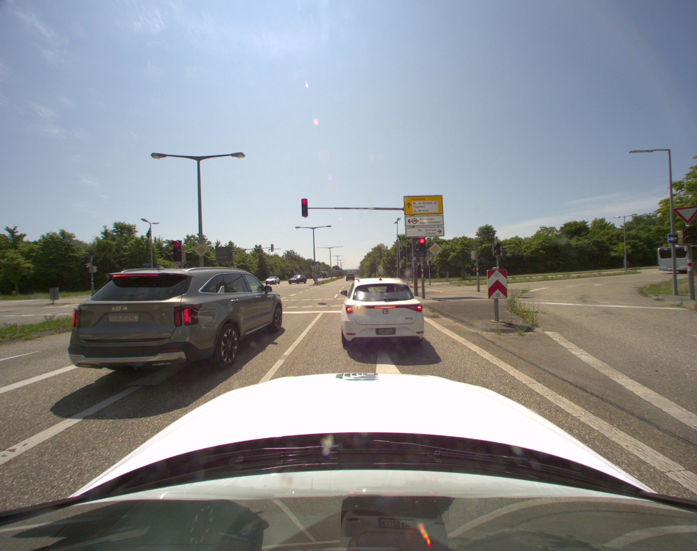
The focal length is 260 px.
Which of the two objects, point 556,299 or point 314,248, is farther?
point 314,248

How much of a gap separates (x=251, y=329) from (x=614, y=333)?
26.1 feet

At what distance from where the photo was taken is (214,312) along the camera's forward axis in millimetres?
4052

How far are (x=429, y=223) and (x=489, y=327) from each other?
11.6m

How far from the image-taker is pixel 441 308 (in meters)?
10.1

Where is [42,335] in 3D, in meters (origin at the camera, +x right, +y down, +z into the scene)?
(-8.51, 1.65, 7.14)

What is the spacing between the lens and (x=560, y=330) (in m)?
6.23

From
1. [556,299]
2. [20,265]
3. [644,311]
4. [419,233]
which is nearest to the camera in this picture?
[644,311]

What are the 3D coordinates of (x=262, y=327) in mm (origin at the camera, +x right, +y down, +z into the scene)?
(-2088, 1204, 5957)

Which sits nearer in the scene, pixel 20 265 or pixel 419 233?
pixel 419 233

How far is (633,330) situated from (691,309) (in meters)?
5.62

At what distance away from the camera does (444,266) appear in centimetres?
5568

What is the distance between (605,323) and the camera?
7.02 meters

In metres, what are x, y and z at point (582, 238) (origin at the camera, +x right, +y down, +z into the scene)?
(50.07, -7.61, 56.94)

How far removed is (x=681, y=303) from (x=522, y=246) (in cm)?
5426

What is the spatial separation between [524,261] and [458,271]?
523 inches

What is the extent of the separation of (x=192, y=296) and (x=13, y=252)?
63.0 metres

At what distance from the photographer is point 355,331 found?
15.8 ft

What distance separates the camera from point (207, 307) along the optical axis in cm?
399

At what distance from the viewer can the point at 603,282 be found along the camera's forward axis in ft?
75.0

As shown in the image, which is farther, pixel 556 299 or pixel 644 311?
pixel 556 299

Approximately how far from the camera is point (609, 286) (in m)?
19.2

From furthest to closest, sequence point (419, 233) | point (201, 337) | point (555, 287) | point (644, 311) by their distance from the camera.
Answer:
point (555, 287), point (419, 233), point (644, 311), point (201, 337)
